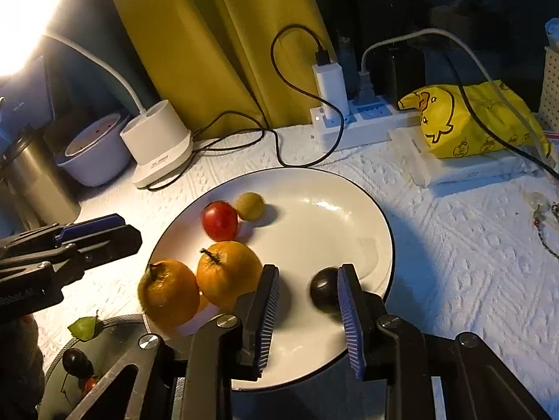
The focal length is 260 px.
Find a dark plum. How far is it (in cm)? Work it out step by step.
Pixel: (325, 290)
Opposite edges: (323, 268), (325, 312)
Size in the image = √((325 − 323)² + (312 − 268)²) = 44 px
True size ≈ 2.5 cm
Depth = focal length × true size ÷ size in the image = 260 × 2.5 ÷ 44 = 14.8 cm
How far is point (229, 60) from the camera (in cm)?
27.8
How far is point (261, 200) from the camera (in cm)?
21.5
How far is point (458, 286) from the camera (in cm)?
14.5
